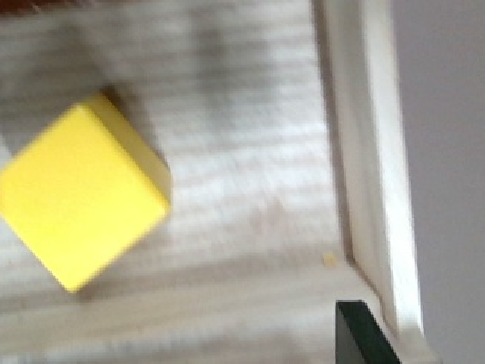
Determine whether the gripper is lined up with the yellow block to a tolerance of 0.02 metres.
Nope
